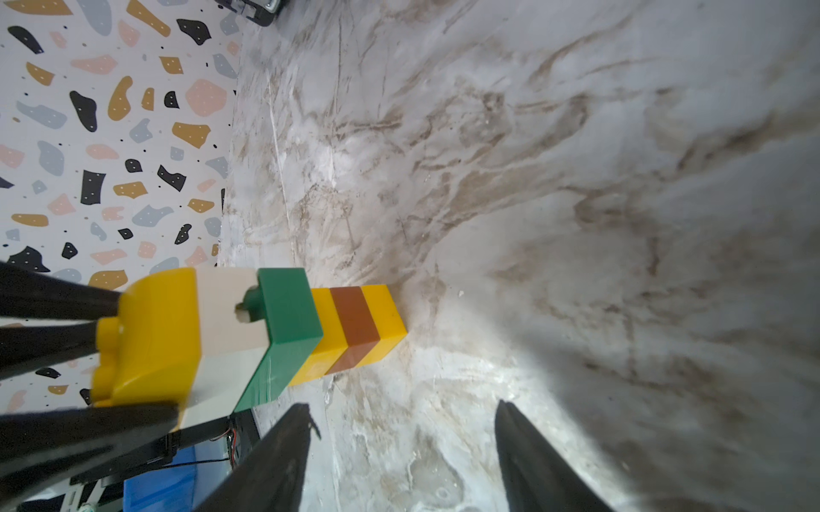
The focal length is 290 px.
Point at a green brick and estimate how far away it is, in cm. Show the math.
Location: (280, 303)
Edge pixels: (276, 398), (286, 268)
Size in the image = √((286 - 276)² + (398 - 268)²) = 130 px
True size ≈ 5.4 cm
Depth = focal length × true size / size in the image = 290 × 5.4 / 130 = 12.0 cm
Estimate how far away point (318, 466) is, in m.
0.231
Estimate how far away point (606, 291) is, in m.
0.094
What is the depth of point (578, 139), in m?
0.101
